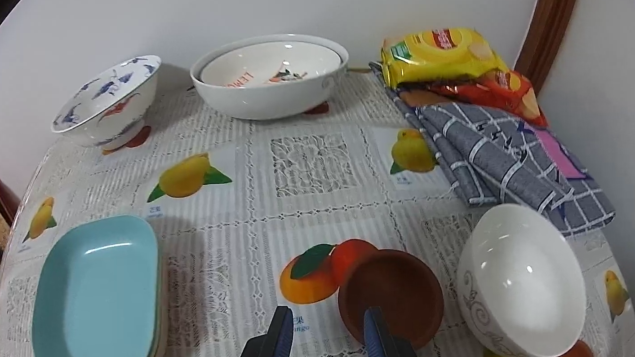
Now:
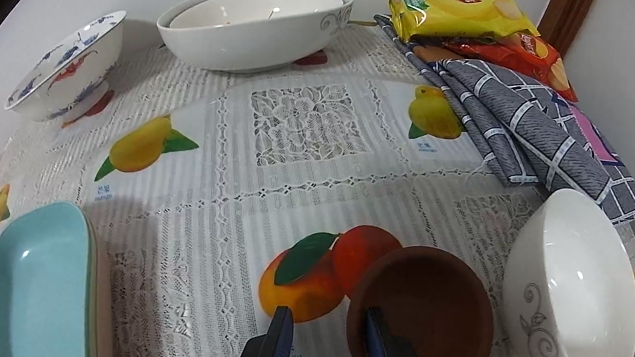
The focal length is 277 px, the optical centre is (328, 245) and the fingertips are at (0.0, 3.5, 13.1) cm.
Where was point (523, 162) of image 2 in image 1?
[481, 186]
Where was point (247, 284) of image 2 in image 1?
[271, 277]
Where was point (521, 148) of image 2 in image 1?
[479, 175]
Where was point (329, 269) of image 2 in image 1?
[328, 268]
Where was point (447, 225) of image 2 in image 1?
[416, 238]
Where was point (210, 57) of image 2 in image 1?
[235, 108]
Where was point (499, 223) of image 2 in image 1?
[460, 235]
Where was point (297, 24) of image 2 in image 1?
[303, 85]
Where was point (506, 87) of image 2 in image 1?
[469, 126]
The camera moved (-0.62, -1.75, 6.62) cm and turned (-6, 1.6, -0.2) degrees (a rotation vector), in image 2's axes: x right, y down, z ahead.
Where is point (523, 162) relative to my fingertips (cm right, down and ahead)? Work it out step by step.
Same point in image 1: (481, 186)
Lens distortion: too large to triangulate
Depth by eye ≈ 16.7 cm
Right of the camera ≈ 15.0 cm
Down from the camera ≈ -6.4 cm
From the fingertips = (right, down, depth) − fingertips = (15.0, -6.4, 16.7) − (0.0, 3.5, 13.1) = (15.0, -9.9, 3.6) cm
Between the fingers? no
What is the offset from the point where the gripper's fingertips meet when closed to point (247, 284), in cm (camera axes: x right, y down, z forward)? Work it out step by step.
Same point in image 1: (271, 277)
Lens distortion: small
With the camera's turn undone = (271, 277) rotated by (6, -1.6, 0.2) degrees = (263, 248)
Shift in y = 248 − 284 = -36 px
Pixels from centre = 248 − 245 = 3 px
Depth = (focal length × move down − pixels from centre × move ahead) / shift = (277 × (-1.75) − 3 × 6.62) / (-36) = (-484.75 − 19.86) / (-36) = -504.61 / (-36) = 14.0 cm
Right of the camera = (x − centre x) × depth / focal length = (247 − 328) × 14.0 / 277 = -4.1 cm
Down from the camera = (y − centre y) × depth / focal length = (284 − 245) × 14.0 / 277 = 2.0 cm
From the fingertips = (right, down, depth) − fingertips = (-4.1, 2.0, 14.0) − (0.0, 3.5, 13.1) = (-4.1, -1.5, 0.9) cm
Between the fingers? maybe
